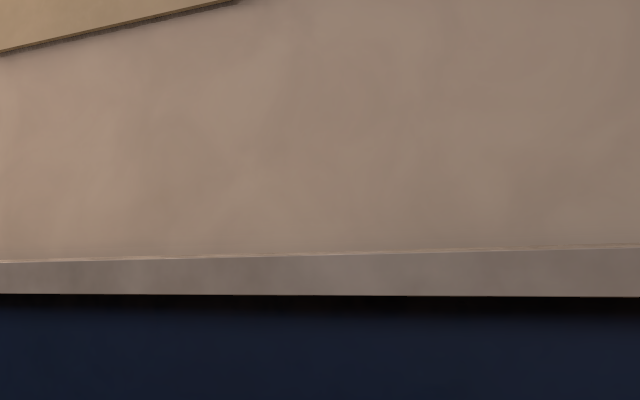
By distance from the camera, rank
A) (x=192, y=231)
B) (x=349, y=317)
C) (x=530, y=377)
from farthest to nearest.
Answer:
(x=192, y=231)
(x=349, y=317)
(x=530, y=377)

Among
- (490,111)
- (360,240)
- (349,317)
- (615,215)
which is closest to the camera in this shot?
(349,317)

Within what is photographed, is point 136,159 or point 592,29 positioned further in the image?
point 136,159

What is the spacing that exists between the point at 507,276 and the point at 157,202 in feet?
4.481

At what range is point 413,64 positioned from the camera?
1.582 meters

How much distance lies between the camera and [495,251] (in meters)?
0.774

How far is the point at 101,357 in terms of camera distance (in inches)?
44.05

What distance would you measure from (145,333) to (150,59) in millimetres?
1138

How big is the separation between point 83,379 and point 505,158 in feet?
3.505

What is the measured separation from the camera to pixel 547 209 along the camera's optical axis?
142.6 cm

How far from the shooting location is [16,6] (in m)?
2.173

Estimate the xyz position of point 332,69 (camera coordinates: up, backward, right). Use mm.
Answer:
(368, -1677, 35)

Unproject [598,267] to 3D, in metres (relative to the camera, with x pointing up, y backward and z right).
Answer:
(-0.082, -0.724, 0.339)

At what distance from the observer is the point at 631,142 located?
1.362 metres

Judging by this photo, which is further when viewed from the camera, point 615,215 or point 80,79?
point 80,79

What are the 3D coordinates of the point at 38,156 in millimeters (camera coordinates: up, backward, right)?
(155, -2124, -1006)

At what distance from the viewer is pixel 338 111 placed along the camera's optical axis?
5.452 feet

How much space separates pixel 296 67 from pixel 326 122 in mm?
193

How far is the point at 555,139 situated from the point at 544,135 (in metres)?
0.027

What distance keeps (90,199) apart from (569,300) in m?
1.651

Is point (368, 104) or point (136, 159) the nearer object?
point (368, 104)

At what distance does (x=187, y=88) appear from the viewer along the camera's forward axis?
187.7 centimetres

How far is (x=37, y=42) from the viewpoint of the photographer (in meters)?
2.126
